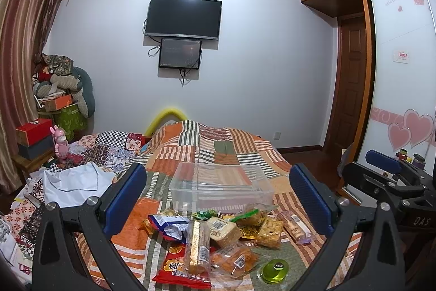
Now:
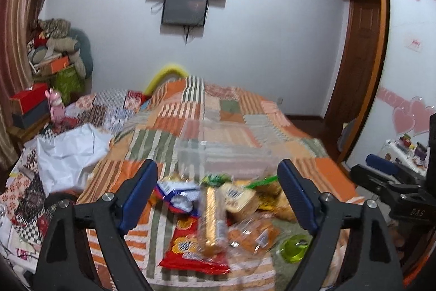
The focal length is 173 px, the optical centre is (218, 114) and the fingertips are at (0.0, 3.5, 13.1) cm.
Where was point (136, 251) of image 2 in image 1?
[135, 271]
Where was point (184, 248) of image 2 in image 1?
[173, 267]
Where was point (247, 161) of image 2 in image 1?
[236, 197]
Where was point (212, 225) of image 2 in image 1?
[195, 249]
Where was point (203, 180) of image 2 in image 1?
[194, 215]
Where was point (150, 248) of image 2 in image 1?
[146, 268]
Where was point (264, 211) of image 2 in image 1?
[248, 240]
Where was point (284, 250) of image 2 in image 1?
[263, 273]
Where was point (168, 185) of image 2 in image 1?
[162, 218]
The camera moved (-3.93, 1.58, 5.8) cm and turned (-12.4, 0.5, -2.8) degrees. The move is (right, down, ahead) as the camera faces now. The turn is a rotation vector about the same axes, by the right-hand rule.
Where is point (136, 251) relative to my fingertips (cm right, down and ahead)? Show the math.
Same point in image 1: (135, 271)
Lens distortion: too large to triangulate
Depth by eye ≈ 18.2 cm
Right of the camera ≈ -12.7 cm
Down from the camera ≈ 21.2 cm
From the fingertips = (right, down, depth) - fingertips = (-12.7, 21.2, 18.2) - (0.0, 3.5, 13.1) = (-12.7, 17.7, 5.1) cm
Between the fingers? no
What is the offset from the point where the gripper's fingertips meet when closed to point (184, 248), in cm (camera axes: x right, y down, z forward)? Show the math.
Same point in image 1: (173, 267)
Lens distortion: too large to triangulate
Depth by eye ≈ 18.0 cm
Right of the camera ≈ -4.7 cm
Down from the camera ≈ 18.1 cm
From the fingertips = (right, down, depth) - fingertips = (-4.7, 18.1, 18.0) - (0.0, 3.5, 13.1) = (-4.7, 14.6, 4.9) cm
Between the fingers? no
